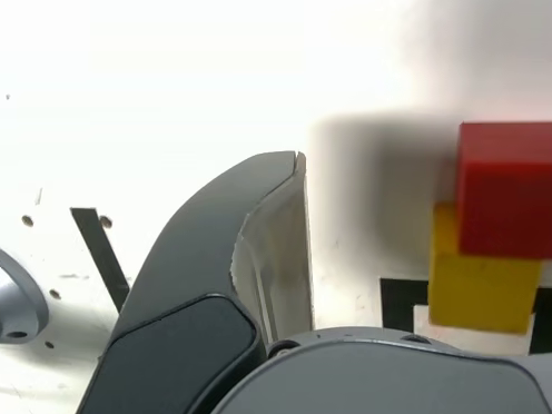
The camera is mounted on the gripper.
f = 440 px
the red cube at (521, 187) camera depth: 5.8 inches
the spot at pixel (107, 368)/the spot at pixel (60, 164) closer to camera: the spot at pixel (107, 368)
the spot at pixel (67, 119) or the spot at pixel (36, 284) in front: the spot at pixel (67, 119)
